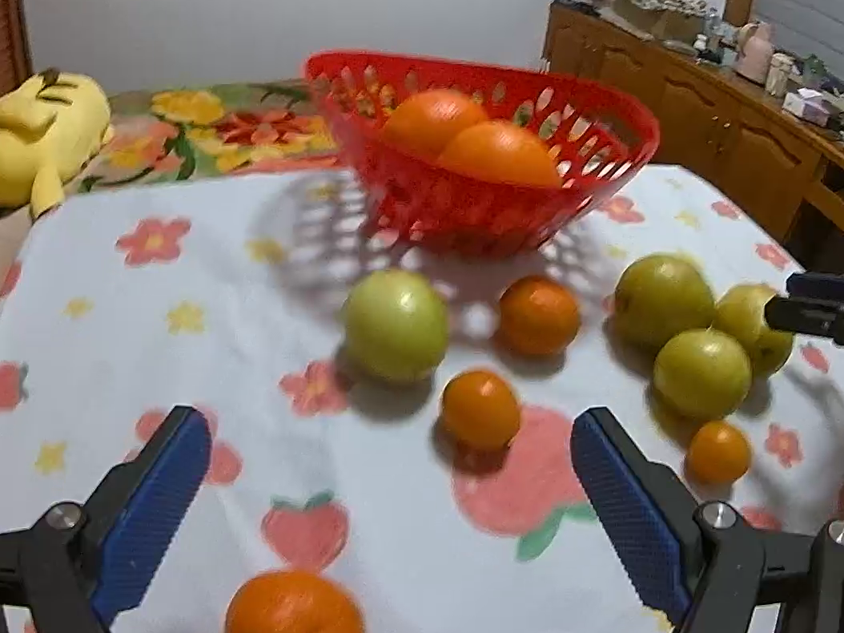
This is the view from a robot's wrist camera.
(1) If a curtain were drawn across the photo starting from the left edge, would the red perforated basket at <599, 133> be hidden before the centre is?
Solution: no
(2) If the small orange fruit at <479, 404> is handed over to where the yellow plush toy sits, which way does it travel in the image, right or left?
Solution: left
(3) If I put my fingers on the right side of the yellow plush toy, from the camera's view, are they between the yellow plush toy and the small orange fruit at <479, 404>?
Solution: yes
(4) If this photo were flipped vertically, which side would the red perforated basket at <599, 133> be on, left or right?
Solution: right
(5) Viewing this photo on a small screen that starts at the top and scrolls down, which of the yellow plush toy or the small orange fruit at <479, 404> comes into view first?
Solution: the yellow plush toy
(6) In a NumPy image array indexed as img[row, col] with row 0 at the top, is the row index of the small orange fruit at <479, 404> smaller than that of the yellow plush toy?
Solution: no
